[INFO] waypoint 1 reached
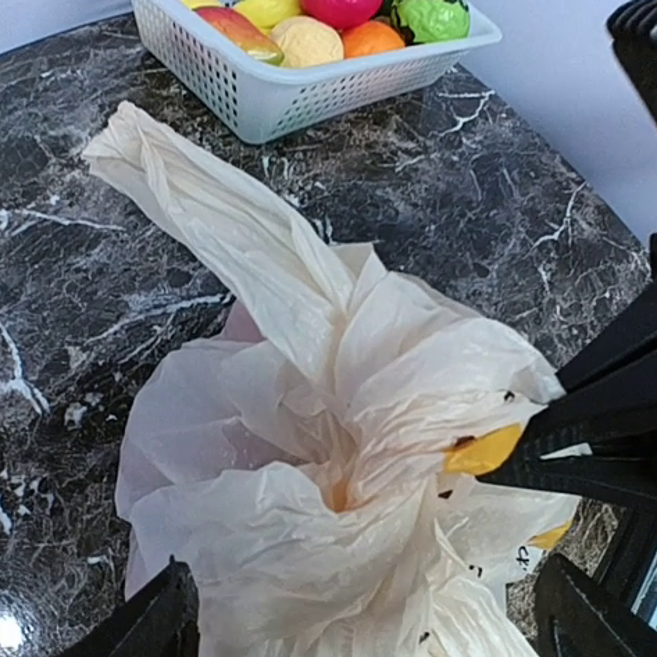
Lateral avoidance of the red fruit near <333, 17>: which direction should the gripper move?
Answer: right
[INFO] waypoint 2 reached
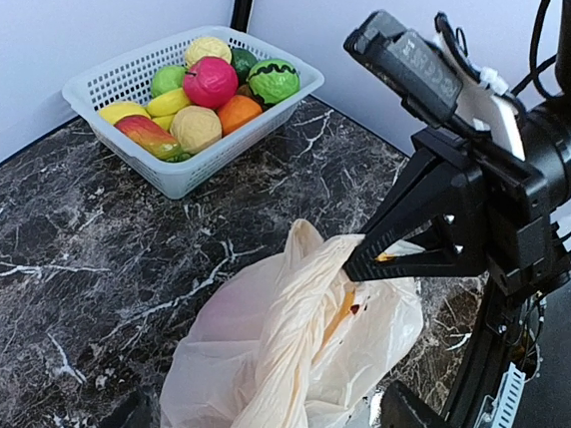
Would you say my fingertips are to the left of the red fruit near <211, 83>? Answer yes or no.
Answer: no
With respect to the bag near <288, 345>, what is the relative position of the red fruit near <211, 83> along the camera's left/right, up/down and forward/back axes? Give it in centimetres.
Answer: left by 8.3cm; up by 24.5cm; forward by 27.3cm
